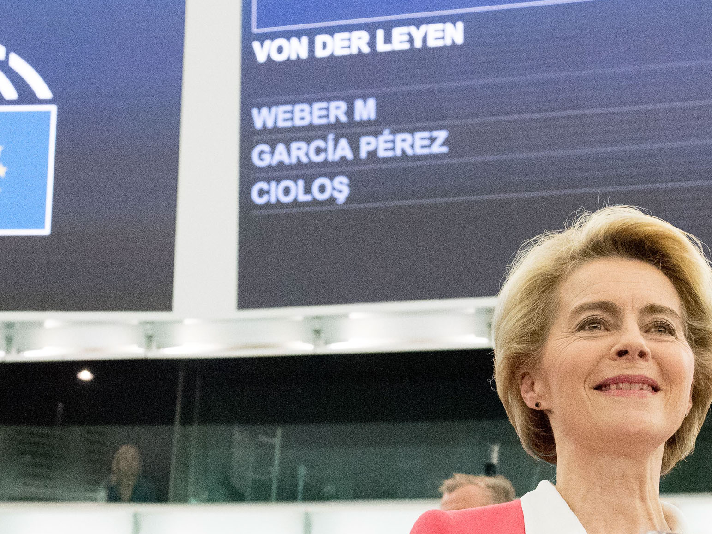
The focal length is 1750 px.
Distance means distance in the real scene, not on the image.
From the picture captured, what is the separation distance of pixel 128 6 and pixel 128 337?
1901 mm

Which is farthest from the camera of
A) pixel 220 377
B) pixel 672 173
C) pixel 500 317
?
pixel 220 377

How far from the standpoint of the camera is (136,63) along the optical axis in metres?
10.1

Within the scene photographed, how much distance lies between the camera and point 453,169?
932 centimetres

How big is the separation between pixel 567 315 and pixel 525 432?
0.15m

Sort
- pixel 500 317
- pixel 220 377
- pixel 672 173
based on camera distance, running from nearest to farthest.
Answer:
1. pixel 500 317
2. pixel 672 173
3. pixel 220 377

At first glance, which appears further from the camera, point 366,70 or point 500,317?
point 366,70

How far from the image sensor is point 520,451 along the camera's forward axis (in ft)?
35.3

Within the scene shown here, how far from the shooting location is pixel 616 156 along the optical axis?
9.12 m

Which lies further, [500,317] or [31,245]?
[31,245]

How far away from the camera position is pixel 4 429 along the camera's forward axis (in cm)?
1121

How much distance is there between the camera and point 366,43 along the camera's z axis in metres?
9.62

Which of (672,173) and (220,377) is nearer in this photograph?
(672,173)

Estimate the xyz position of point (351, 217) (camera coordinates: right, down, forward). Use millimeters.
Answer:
(-27, -260, 9410)

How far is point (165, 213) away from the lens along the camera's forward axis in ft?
32.1

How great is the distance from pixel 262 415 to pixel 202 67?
7.32ft

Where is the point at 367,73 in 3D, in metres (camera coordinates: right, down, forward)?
(0.06, -1.04, 9.59)

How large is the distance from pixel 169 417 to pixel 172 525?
68 cm

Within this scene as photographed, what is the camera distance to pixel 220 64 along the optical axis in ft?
32.5

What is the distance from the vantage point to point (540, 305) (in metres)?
1.56

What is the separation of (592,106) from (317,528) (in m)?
3.13

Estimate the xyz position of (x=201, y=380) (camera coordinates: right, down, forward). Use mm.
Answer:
(-967, 711, 10963)

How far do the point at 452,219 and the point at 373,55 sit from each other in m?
1.03
